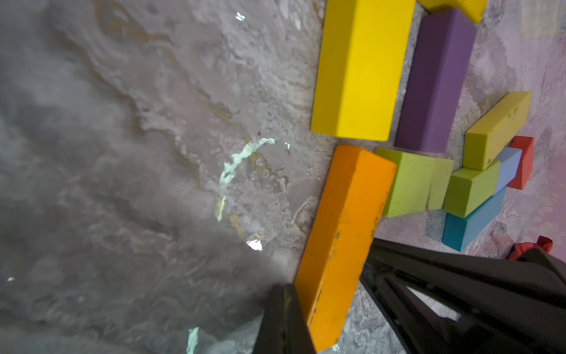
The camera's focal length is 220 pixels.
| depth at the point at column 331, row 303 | 97 millimetres. |
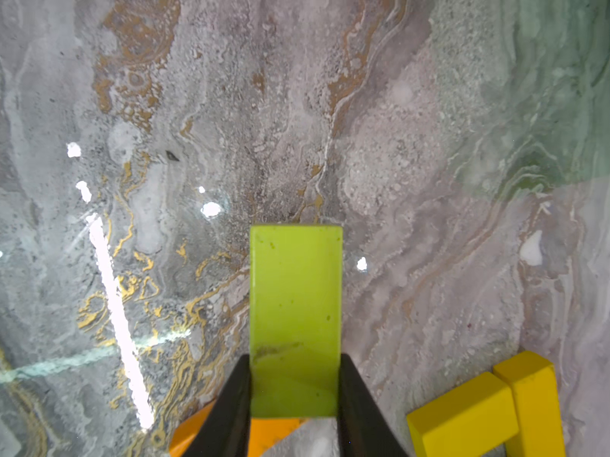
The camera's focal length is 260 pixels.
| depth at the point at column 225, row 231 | 122 millimetres. |
